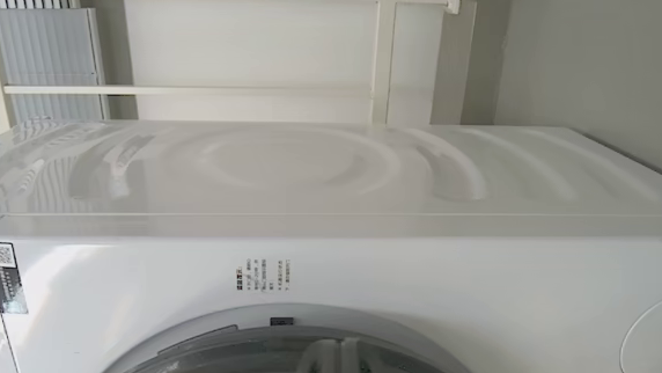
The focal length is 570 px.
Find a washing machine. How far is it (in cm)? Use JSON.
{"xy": [109, 276], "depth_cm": 42.9}
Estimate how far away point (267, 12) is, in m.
1.124
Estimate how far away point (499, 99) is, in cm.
113.4
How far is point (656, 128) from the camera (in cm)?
65.2
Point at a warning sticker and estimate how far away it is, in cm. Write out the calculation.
Pixel: (263, 276)
Opposite edges: (234, 275), (291, 275)
Span in pixels = 291 - 234 = 57 px
Physical span: about 4.3 cm
Depth = focal length * physical span / span in pixels = 570 * 4.3 / 57 = 43.0 cm
